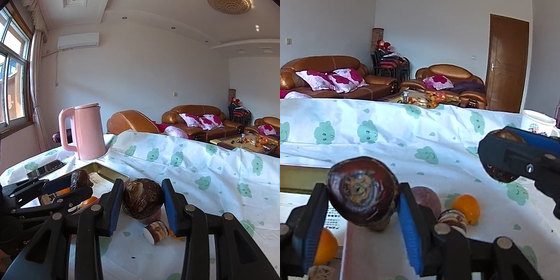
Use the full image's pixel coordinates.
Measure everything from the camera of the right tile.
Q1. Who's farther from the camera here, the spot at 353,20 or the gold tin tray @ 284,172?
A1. the spot at 353,20

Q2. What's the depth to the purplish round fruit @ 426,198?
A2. around 21 cm

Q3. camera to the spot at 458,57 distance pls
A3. around 420 cm

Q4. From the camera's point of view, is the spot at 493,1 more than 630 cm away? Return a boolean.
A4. false

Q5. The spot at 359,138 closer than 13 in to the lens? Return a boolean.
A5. false

